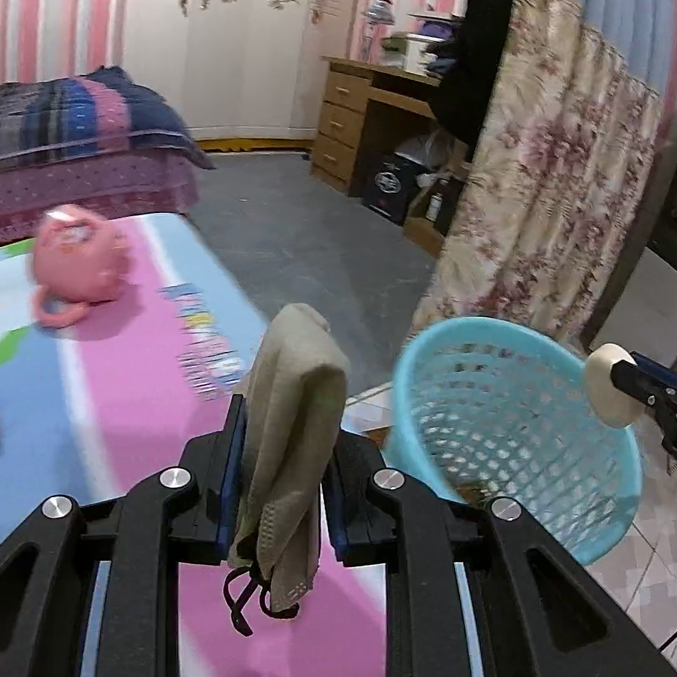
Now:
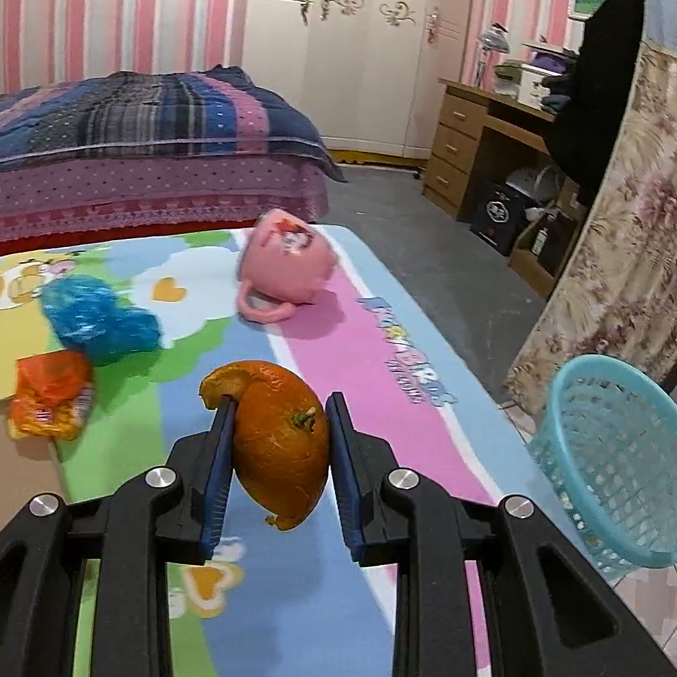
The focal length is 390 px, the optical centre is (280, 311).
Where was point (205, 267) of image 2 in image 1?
[16, 276]
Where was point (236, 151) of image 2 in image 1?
[97, 151]
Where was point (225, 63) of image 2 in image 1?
[108, 64]
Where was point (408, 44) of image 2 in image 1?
[292, 26]
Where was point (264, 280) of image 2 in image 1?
[55, 282]
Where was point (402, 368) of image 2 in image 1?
[197, 360]
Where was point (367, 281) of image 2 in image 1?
[179, 267]
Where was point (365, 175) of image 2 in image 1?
[252, 161]
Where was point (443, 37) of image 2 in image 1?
[328, 16]
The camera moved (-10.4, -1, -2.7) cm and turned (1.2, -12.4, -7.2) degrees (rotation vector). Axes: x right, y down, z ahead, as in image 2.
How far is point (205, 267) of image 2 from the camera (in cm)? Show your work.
In image 1: (16, 276)
Lens distortion: too large to triangulate
Depth ~ 39.3 cm
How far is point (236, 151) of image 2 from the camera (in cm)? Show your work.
In image 1: (97, 151)
Lens distortion: too large to triangulate
Depth ~ 97.5 cm
